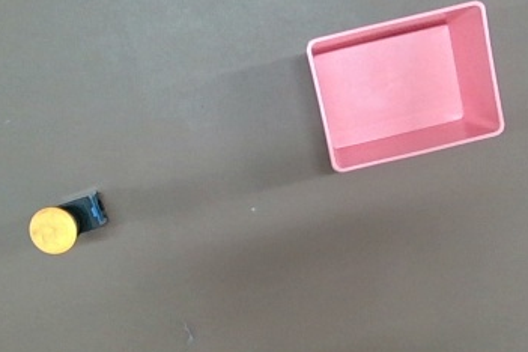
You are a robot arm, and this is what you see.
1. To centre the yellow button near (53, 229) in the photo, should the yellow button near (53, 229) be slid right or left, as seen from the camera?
Right
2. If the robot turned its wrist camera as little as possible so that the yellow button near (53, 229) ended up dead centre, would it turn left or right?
Left
